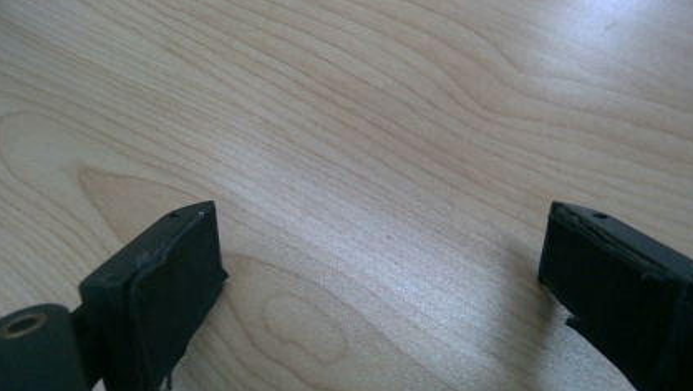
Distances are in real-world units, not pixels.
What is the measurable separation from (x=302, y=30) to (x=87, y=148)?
9.0 centimetres

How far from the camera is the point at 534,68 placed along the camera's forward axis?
137 mm

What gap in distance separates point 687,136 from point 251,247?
150 millimetres

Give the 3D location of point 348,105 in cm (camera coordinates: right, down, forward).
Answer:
(0.1, -3.2, 12.9)

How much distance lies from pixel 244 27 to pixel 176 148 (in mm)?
62

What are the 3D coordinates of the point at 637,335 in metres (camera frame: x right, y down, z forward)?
(0.050, 0.024, 0.062)

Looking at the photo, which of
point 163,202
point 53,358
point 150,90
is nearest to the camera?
point 53,358

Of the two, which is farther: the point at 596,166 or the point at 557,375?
the point at 596,166

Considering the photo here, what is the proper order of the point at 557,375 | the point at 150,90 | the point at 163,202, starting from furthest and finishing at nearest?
the point at 150,90 → the point at 163,202 → the point at 557,375

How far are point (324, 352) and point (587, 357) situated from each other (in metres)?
0.07

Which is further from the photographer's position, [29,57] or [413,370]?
[29,57]

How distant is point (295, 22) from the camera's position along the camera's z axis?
5.87 inches

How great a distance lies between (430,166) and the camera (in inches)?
4.62

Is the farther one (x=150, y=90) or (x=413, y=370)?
(x=150, y=90)

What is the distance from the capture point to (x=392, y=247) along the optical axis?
10.5 centimetres

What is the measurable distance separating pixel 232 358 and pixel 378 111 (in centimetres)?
8.9

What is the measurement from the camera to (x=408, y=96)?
0.13 meters

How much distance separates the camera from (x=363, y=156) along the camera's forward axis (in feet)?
0.39

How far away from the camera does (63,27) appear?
0.15 metres

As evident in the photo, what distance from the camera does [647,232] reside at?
0.11 meters

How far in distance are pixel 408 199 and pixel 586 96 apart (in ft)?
0.26

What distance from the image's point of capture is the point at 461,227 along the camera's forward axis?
0.11 m

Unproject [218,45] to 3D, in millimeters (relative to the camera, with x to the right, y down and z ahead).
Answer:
(-51, -60, 143)
